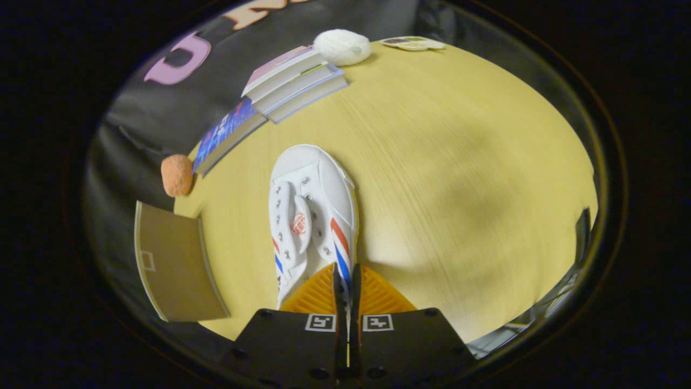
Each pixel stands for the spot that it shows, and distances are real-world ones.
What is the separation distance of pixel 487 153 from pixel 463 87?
0.515 feet

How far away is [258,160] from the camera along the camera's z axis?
0.880 feet

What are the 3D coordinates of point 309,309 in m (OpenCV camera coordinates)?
(-0.023, 0.070, 0.081)

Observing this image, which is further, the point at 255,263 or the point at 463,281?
the point at 255,263

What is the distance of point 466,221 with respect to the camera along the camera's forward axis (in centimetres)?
14.3

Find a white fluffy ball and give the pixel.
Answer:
(341, 47)

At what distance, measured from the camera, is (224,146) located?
0.307m

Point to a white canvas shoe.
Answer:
[310, 210]

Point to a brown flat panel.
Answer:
(173, 265)

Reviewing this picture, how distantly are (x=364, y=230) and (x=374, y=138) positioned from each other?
0.127 m

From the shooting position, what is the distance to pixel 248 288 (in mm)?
206

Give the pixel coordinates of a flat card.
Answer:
(413, 43)

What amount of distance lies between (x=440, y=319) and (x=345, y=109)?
0.290 metres

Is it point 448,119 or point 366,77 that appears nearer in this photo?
point 448,119

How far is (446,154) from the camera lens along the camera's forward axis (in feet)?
0.551

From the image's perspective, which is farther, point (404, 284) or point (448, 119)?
point (448, 119)

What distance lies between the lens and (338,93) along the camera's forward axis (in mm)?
252

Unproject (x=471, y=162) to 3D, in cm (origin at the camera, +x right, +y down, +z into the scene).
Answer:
(13.1, -4.9, 15.6)

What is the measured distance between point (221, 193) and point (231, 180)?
0.040 meters

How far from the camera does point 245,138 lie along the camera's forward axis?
1.006 ft

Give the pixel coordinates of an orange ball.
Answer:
(177, 174)

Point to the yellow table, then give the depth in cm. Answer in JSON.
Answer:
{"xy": [459, 162], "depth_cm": 16.0}

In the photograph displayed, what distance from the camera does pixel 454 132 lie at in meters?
0.171
